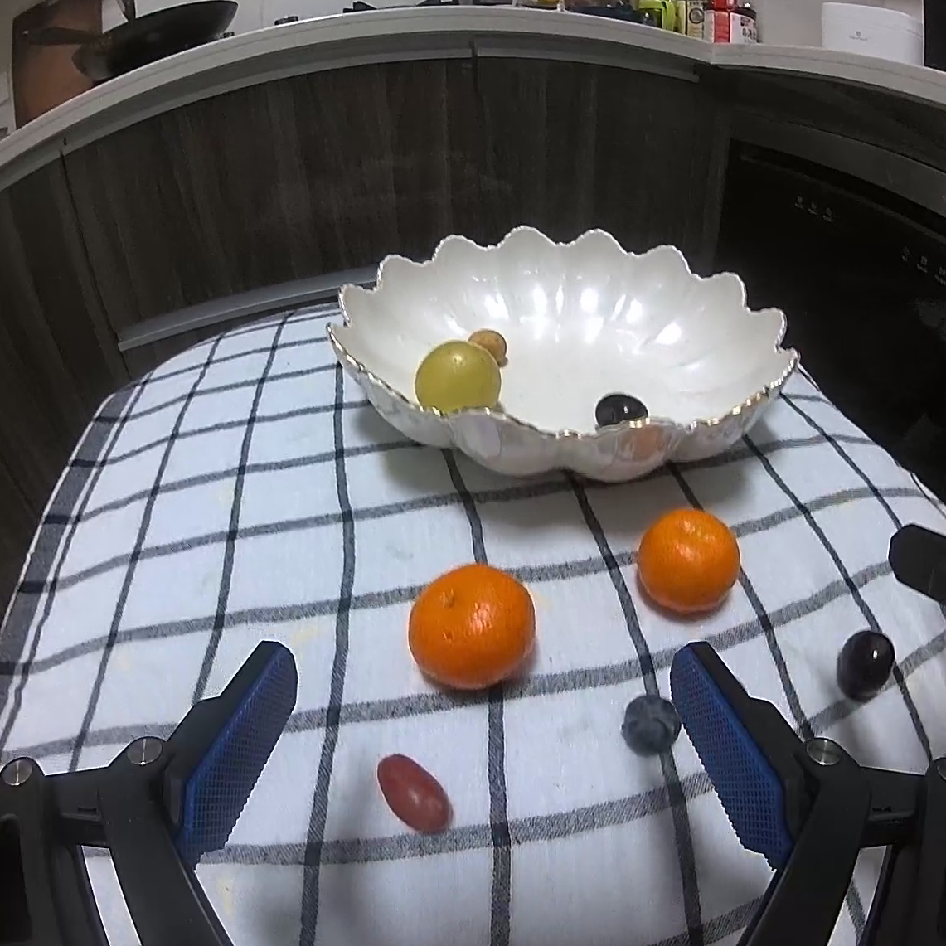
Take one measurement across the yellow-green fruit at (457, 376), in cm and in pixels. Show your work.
True size ≈ 4.6 cm
Opposite edges: (415, 376), (500, 376)
Apparent size = 500 - 415 = 85 px
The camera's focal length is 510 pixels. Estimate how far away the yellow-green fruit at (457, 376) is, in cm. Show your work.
Depth = focal length × true size / apparent size = 510 × 4.6 / 85 = 27.6 cm
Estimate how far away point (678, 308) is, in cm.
34.8
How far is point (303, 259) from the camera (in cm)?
63.6
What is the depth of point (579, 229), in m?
0.70
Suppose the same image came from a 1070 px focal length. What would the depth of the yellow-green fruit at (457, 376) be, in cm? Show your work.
Depth = focal length × true size / apparent size = 1070 × 4.6 / 85 = 57.9 cm
